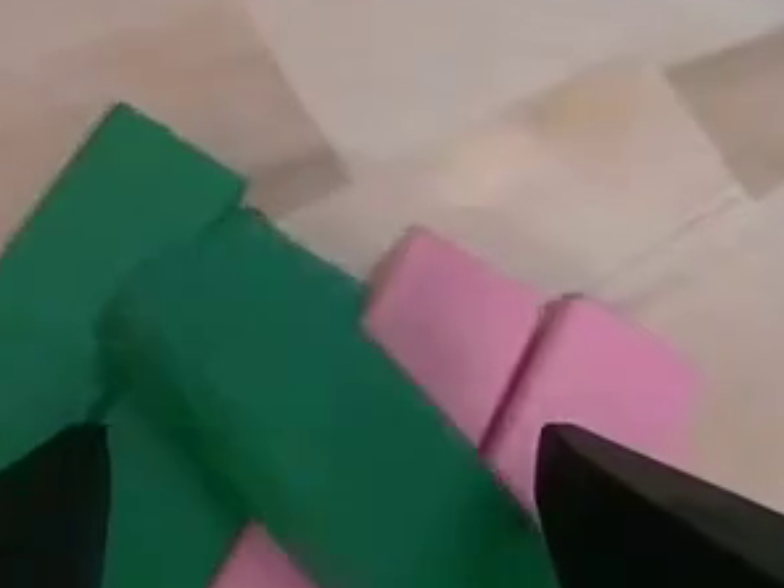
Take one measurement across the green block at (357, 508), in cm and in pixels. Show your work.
Real size: about 2.7 cm
Opposite edges: (302, 561), (447, 423)
Apparent size = sqrt((447 - 302)^2 + (561 - 423)^2) = 200 px
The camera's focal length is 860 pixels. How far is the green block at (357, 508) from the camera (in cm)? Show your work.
Depth = focal length * real size / apparent size = 860 * 2.7 / 200 = 11.6 cm
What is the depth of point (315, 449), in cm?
11.0
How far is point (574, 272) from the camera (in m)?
0.15
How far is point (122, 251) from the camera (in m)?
0.12
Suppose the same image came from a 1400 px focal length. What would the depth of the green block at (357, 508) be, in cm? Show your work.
Depth = focal length * real size / apparent size = 1400 * 2.7 / 200 = 18.9 cm
